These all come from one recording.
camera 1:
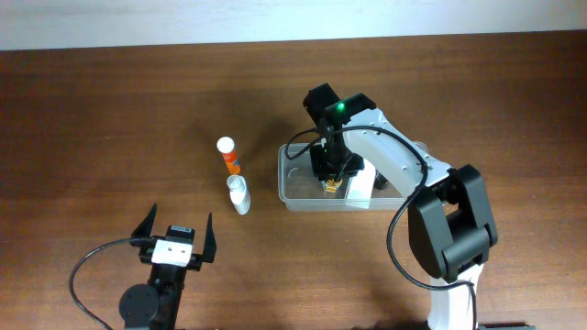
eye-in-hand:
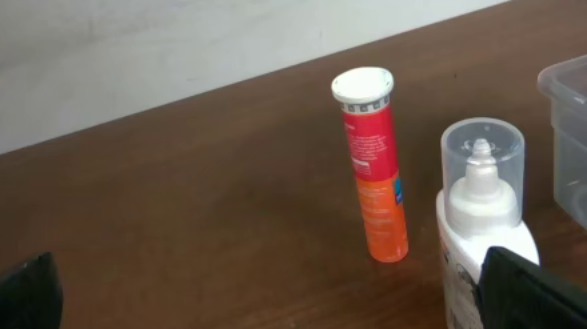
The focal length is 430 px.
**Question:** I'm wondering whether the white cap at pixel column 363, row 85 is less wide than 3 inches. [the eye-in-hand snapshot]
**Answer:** Yep

